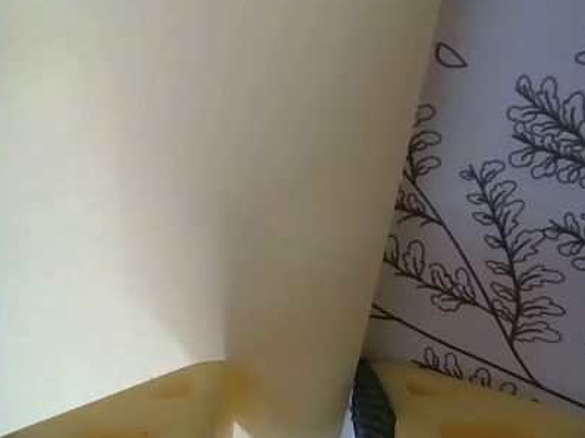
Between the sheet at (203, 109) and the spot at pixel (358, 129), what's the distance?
2.4 cm
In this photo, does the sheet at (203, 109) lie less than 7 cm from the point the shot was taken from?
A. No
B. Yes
A.
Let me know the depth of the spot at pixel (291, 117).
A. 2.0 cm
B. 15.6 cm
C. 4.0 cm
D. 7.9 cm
D.
